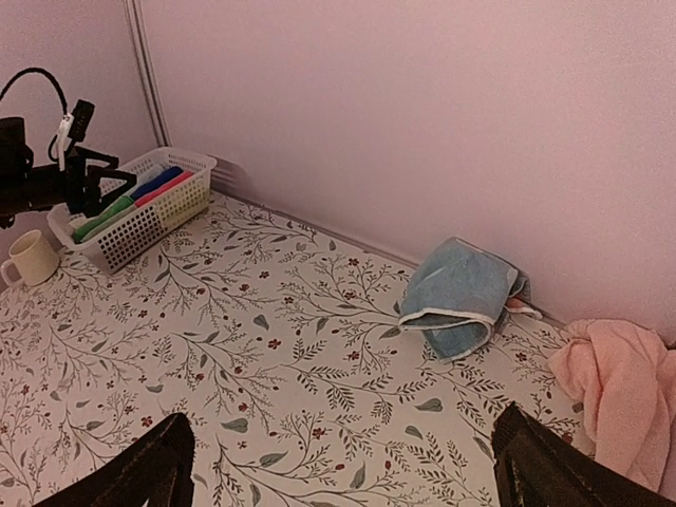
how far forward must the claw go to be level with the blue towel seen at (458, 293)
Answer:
roughly 30.5cm
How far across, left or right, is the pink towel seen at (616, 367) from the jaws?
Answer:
right: 32.4cm
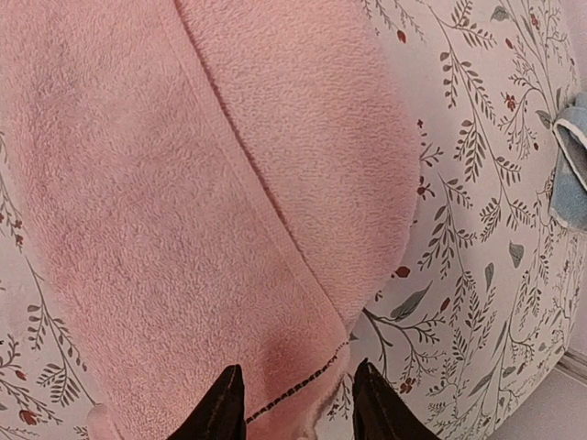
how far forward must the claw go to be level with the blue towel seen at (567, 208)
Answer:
roughly 13.7cm
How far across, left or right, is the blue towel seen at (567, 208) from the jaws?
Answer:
right: 25.6cm
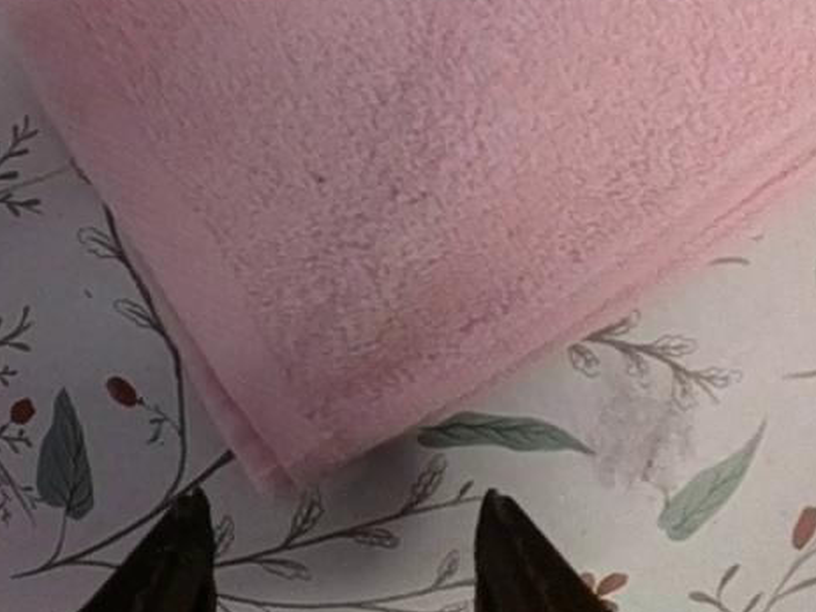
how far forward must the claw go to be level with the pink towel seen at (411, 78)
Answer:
roughly 5.4cm
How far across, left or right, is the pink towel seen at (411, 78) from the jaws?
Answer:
right: 1.3cm
